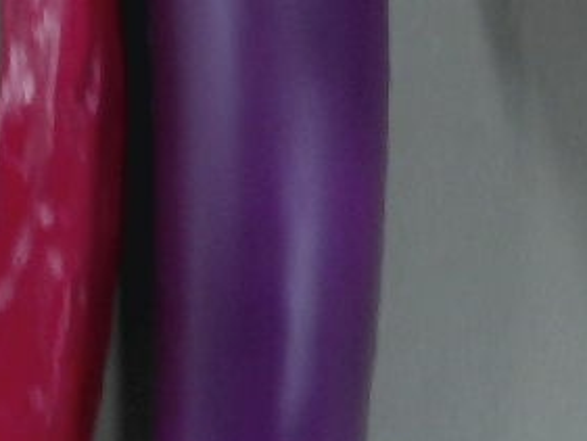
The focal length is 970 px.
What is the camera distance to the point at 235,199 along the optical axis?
15.6cm

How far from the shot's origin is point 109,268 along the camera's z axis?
0.552 feet

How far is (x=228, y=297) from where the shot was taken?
15.8cm

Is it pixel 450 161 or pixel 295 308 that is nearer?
pixel 295 308

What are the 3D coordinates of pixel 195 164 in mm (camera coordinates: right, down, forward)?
(-16, -9, 157)

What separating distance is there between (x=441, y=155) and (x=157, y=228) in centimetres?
6.4

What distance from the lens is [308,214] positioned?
157 mm

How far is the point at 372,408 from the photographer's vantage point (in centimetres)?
19.9

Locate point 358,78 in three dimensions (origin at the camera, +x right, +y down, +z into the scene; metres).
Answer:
(0.010, -0.023, 0.160)

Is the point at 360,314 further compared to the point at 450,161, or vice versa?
the point at 450,161

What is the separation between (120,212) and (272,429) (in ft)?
0.149

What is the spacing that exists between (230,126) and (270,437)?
5.1cm

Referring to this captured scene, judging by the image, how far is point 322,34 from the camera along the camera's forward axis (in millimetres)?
157

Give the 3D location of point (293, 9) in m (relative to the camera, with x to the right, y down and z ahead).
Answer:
(0.000, -0.034, 0.155)

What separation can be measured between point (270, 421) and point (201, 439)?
0.012 metres

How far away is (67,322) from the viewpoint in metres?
0.161

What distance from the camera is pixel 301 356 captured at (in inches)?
6.30

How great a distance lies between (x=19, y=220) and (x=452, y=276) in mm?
88

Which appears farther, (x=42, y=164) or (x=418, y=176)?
(x=418, y=176)

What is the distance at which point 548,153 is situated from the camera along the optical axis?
0.203 meters

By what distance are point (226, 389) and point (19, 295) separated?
3.8 cm
